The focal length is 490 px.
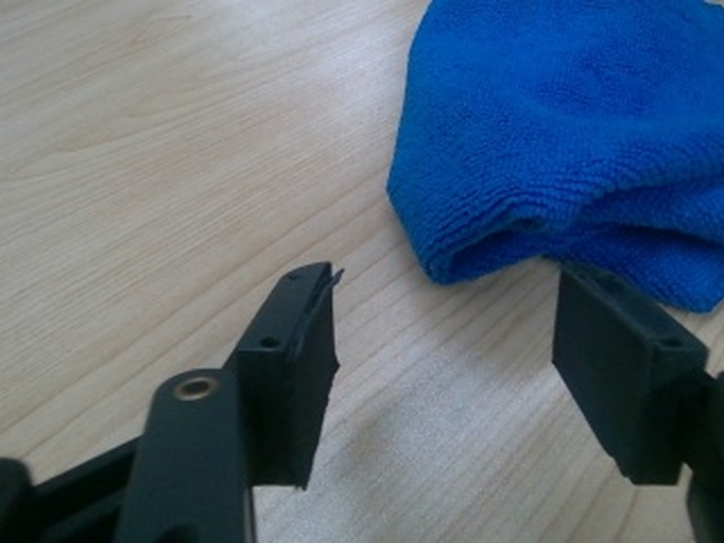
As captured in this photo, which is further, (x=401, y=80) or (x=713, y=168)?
(x=401, y=80)

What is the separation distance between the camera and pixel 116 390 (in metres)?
0.148

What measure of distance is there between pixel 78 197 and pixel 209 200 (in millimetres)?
53

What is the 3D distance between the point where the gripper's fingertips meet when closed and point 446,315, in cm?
3.6

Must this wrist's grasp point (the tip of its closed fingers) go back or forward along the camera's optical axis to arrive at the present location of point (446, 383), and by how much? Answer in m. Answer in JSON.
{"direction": "forward", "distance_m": 0.024}

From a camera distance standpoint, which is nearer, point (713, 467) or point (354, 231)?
point (713, 467)

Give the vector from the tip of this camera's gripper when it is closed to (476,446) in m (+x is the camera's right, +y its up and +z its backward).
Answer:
(0.013, -0.038, -0.014)

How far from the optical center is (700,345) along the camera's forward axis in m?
0.066

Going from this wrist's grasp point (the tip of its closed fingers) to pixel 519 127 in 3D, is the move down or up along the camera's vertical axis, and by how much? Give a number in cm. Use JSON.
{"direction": "up", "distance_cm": 4.9}

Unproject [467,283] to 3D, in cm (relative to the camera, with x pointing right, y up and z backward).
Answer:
(3.3, -0.4, -15.2)

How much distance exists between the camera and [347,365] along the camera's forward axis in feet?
0.470

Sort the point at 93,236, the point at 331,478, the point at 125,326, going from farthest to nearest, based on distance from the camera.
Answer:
1. the point at 93,236
2. the point at 125,326
3. the point at 331,478

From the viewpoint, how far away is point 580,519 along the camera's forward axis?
114 mm

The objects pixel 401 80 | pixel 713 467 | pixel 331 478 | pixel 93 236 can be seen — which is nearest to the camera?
pixel 713 467

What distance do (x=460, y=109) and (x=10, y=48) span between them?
240mm

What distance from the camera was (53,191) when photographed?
7.77 inches

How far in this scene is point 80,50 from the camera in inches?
9.80

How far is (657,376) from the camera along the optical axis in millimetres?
67

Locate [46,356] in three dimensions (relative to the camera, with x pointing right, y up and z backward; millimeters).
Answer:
(-97, -26, -158)

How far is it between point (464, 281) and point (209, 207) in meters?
0.098

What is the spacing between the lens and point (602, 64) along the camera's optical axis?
16.5 centimetres

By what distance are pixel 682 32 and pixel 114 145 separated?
0.225 m

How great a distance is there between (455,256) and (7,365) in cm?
14.1

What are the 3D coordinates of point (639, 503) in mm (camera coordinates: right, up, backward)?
(67, -56, -114)

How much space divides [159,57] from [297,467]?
226 mm

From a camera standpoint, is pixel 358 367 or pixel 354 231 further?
pixel 354 231

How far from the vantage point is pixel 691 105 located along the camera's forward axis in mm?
156
